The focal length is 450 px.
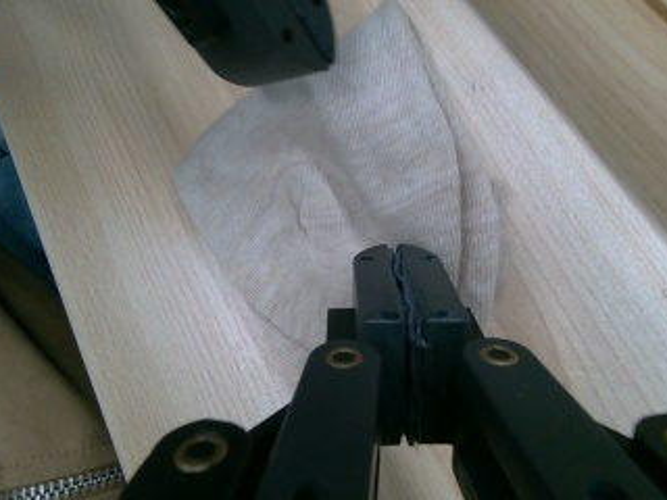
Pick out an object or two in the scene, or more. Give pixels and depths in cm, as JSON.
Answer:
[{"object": "cloth", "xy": [351, 196], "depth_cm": 14.0}]

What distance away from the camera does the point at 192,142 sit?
0.526 ft

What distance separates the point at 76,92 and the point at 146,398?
11.9 centimetres

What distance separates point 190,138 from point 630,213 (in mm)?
142

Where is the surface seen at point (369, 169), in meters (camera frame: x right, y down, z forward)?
(0.011, -0.025, 0.140)

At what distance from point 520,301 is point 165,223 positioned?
11.5cm

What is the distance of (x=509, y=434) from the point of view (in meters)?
0.05

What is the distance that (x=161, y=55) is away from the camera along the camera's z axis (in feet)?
0.57

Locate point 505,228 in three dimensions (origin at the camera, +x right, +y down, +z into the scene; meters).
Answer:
(0.051, -0.006, 0.131)

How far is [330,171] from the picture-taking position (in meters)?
0.14

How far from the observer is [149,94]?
169mm

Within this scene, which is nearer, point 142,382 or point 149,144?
point 142,382

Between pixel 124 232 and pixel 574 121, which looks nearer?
pixel 574 121

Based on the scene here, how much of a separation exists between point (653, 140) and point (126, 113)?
17.6cm

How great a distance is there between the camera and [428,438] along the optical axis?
0.221ft

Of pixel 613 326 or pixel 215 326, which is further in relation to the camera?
pixel 215 326

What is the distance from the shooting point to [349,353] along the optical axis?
0.06m

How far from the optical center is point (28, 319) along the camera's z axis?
0.20 meters
